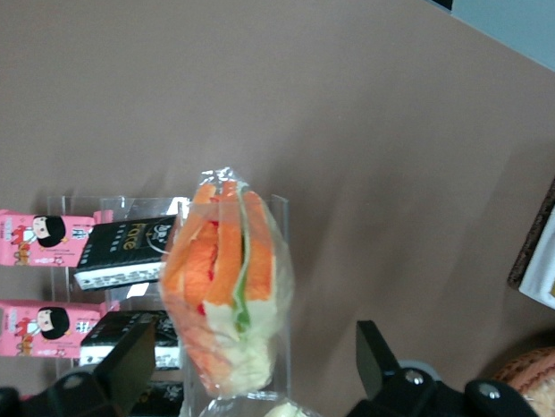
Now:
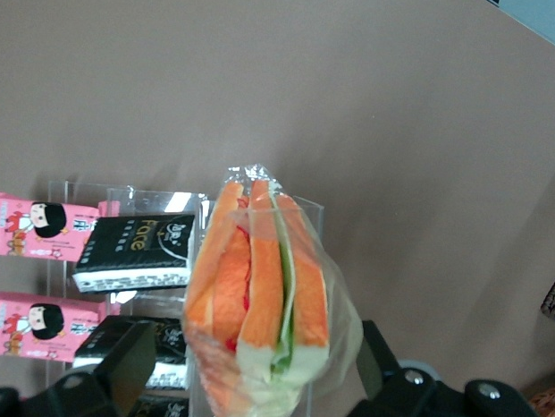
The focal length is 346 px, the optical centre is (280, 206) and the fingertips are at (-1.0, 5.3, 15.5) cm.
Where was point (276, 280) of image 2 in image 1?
[236, 257]
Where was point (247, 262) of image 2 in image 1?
[212, 245]
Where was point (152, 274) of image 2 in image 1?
[143, 269]
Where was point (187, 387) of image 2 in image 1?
[181, 366]
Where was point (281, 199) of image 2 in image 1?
[247, 195]
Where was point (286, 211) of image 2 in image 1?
[249, 204]
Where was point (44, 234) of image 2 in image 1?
[46, 243]
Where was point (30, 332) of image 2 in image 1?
[40, 333]
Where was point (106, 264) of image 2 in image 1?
[103, 263]
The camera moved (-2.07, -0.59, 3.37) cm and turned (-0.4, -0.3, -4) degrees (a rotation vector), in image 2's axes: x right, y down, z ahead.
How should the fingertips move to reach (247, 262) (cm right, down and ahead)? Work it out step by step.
Same point in image 1: (212, 245)
Lens distortion: small
Without the rotation = (212, 245) rotated by (0.4, 0.3, 4) degrees = (211, 238)
Shift in x = 211 - 247 = -36 px
Pixels from centre = 211 - 280 = -69 px
Depth = (focal length × move right - pixels from centre × move ahead) / shift = (346 × (-2.07) - (-69) × 3.37) / (-36) = (-716.22 - (-232.53)) / (-36) = -483.69 / (-36) = 13.4 cm
Right of the camera = (x - centre x) × depth / focal length = (247 - 280) × 13.4 / 346 = -1.3 cm
Down from the camera = (y - centre y) × depth / focal length = (262 - 206) × 13.4 / 346 = 2.2 cm
From the fingertips = (right, down, depth) - fingertips = (-1.3, 2.2, 13.4) - (-1.0, 5.3, 15.5) = (-0.3, -3.1, -2.1) cm
Between the fingers? no
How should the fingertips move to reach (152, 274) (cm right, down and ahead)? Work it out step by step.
Same point in image 1: (143, 269)
Lens distortion: small
Without the rotation = (143, 269) rotated by (0.4, 0.3, 4) degrees = (141, 257)
Shift in y = 257 - 274 = -17 px
Pixels from centre = 257 - 206 = 51 px
Depth = (focal length × move down - pixels from centre × move ahead) / shift = (346 × (-0.59) - 51 × 3.37) / (-17) = (-204.14 - 171.87) / (-17) = -376.01 / (-17) = 22.1 cm
Right of the camera = (x - centre x) × depth / focal length = (152 - 280) × 22.1 / 346 = -8.2 cm
Down from the camera = (y - centre y) × depth / focal length = (274 - 206) × 22.1 / 346 = 4.3 cm
From the fingertips = (right, down, depth) - fingertips = (-8.2, 4.3, 22.1) - (-1.0, 5.3, 15.5) = (-7.2, -1.0, 6.6) cm
Between the fingers? no
